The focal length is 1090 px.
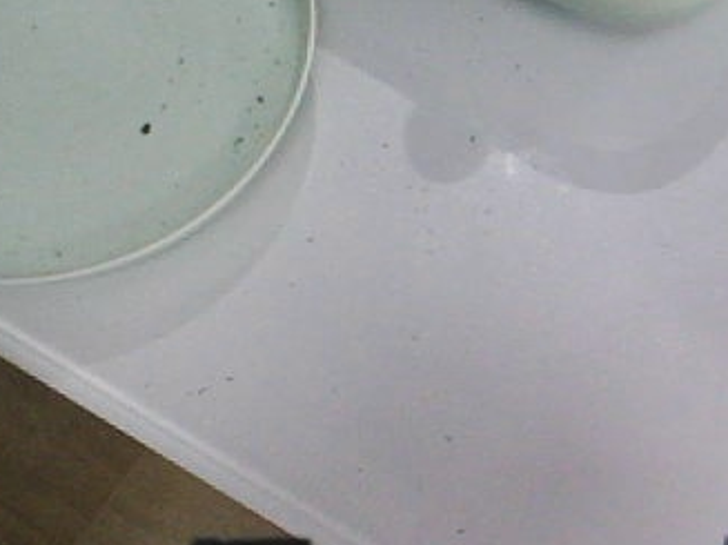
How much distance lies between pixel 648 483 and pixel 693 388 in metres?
0.035

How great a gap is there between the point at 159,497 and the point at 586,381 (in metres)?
0.853

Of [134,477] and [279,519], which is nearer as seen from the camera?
[279,519]

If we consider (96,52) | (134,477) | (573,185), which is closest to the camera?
(573,185)

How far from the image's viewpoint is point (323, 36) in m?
0.400

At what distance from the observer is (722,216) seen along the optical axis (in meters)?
0.364

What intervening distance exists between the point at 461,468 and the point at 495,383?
0.030m

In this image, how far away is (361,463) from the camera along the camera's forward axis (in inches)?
13.61

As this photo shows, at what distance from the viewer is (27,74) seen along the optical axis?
0.401 m

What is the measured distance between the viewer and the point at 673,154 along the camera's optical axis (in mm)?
374

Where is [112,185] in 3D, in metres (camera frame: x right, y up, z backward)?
(-0.083, 0.029, -0.382)

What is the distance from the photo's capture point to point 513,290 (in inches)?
14.24

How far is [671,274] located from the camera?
359 millimetres

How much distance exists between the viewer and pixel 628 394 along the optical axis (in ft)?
1.134

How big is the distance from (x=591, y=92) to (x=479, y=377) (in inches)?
4.39

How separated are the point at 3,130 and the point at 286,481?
156mm

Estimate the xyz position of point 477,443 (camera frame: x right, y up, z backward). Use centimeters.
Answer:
(3.6, -5.4, -34.5)

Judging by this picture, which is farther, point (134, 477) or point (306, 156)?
point (134, 477)

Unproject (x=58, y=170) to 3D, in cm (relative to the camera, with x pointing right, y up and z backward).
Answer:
(-10.1, 3.4, -38.6)

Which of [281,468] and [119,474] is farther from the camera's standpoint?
[119,474]

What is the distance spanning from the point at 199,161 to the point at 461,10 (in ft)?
0.357

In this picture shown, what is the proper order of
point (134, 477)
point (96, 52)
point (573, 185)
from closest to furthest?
point (573, 185) → point (96, 52) → point (134, 477)

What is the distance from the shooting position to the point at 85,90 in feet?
1.301
